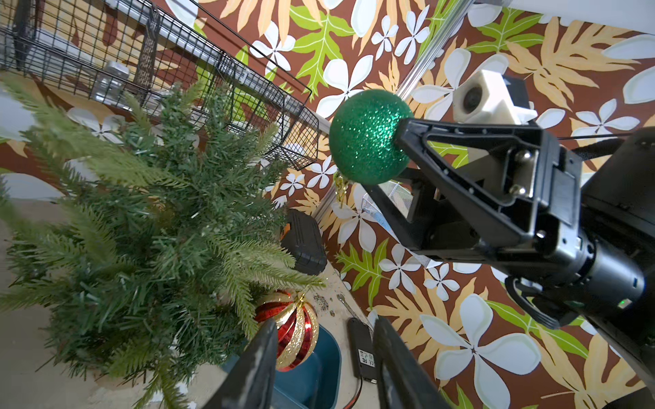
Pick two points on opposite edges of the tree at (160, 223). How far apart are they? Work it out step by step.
True size ~ 24.1 cm
Opposite edges: (157, 390), (163, 99)
Size in the image = sqrt((163 - 157)**2 + (390 - 99)**2) = 291 px
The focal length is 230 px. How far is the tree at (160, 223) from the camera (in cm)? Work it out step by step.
Distance from the camera = focal length * true size / size in the image = 230 * 24.1 / 291 = 19.0 cm
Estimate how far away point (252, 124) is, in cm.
59.1
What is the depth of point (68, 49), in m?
0.35
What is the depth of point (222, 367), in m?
0.40
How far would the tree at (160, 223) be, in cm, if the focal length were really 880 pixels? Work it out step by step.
Distance from the camera = focal length * true size / size in the image = 880 * 24.1 / 291 = 72.9 cm
